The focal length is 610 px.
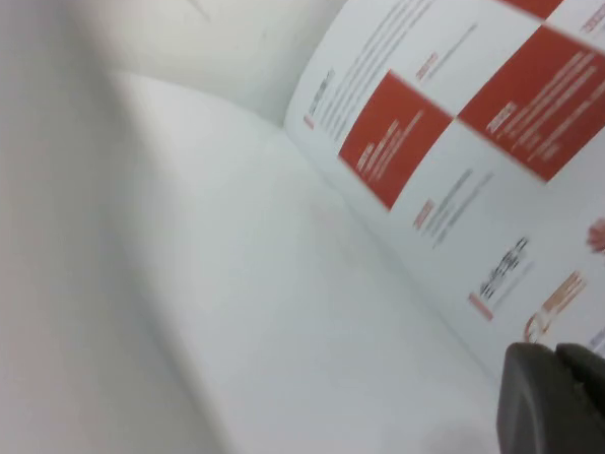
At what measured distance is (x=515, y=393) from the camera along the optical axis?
10.2 cm

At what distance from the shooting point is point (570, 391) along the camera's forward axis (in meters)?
0.090

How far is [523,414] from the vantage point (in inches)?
3.76

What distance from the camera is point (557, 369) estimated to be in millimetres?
98

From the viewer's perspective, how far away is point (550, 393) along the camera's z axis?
0.090m

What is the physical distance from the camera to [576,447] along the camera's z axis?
0.076m
